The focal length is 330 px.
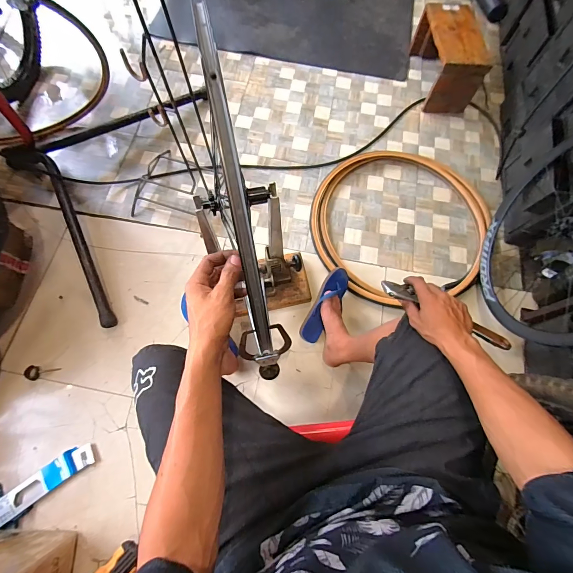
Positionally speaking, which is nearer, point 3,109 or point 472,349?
point 472,349

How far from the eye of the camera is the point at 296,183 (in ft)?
4.280

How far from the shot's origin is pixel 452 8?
1.366 metres

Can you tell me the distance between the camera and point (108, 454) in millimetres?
963

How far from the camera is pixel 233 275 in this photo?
16.56 inches

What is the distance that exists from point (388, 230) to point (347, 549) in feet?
3.524

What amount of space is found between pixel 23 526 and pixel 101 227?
0.916 metres

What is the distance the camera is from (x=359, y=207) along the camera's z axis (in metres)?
1.270

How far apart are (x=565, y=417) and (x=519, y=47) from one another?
5.299 feet

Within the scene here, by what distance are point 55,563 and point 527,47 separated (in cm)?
236.3

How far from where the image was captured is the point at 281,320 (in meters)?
1.117

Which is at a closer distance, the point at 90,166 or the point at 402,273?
the point at 402,273

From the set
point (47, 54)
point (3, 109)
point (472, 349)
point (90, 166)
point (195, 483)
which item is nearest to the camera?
point (195, 483)

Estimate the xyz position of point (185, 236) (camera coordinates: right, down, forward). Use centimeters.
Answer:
(-35.9, -18.0, 115.6)

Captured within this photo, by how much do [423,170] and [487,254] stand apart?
444 mm

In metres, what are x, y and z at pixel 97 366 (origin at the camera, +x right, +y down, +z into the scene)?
(-0.599, 0.252, 1.046)

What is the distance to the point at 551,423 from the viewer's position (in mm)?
399

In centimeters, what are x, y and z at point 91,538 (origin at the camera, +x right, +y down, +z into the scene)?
(-52.4, 67.5, 89.6)

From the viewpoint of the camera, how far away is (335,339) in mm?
1008

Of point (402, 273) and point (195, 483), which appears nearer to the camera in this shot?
point (195, 483)

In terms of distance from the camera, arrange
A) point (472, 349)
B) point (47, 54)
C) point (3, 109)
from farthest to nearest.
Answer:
point (47, 54), point (3, 109), point (472, 349)

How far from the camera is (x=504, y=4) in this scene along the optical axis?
65.06 inches

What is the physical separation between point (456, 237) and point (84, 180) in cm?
147.2
